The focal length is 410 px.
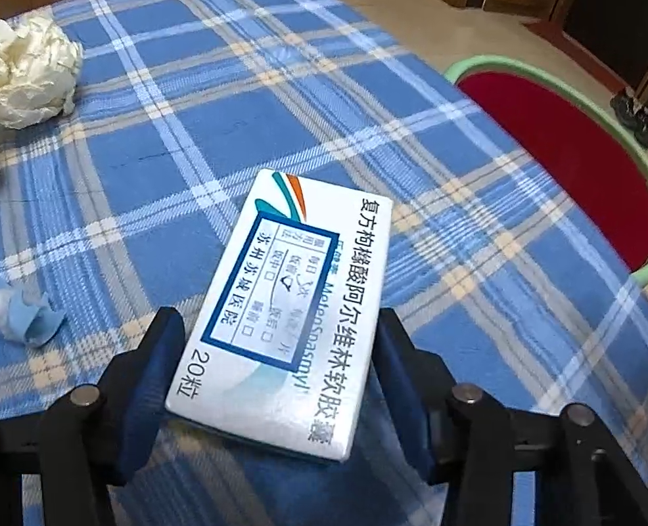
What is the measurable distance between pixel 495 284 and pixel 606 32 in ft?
9.768

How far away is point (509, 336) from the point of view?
0.497 ft

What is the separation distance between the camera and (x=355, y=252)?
12.5cm

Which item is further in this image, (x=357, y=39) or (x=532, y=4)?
(x=532, y=4)

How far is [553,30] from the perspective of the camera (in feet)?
6.995

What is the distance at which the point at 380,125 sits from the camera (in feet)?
0.671

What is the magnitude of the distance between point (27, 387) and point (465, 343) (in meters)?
0.159

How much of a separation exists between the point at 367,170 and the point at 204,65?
11.8 cm

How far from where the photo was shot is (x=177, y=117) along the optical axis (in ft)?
0.599

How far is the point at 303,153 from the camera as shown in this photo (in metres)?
0.183

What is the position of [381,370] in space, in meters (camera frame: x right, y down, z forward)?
(0.016, 0.030, 0.109)

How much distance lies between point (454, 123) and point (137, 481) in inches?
9.08

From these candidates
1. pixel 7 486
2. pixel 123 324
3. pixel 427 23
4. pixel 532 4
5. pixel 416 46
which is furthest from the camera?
pixel 532 4

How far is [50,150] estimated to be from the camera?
0.158 metres

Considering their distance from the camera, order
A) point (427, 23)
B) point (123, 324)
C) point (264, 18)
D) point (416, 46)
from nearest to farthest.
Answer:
point (123, 324) → point (264, 18) → point (416, 46) → point (427, 23)

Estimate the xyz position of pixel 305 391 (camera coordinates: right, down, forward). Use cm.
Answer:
(-0.4, 3.3, 10.0)

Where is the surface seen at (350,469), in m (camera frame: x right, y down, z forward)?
(0.010, 0.066, 0.116)

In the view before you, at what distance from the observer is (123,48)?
21.0 cm

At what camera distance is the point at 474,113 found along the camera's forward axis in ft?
0.752

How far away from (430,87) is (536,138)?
0.228 meters

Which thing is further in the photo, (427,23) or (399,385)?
(427,23)

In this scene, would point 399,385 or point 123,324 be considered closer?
point 399,385

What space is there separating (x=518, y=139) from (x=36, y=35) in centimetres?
44.1
